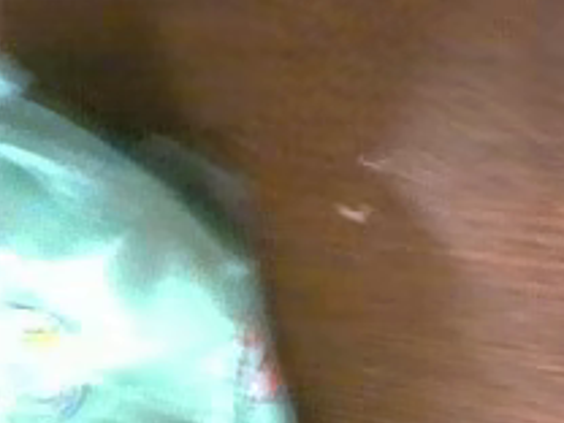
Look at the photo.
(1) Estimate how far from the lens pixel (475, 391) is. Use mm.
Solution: 154
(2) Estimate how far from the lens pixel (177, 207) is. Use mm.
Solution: 161
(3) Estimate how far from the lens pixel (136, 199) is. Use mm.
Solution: 157
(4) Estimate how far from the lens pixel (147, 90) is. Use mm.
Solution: 167
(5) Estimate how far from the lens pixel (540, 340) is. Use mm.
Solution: 141
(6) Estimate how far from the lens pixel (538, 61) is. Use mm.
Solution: 121
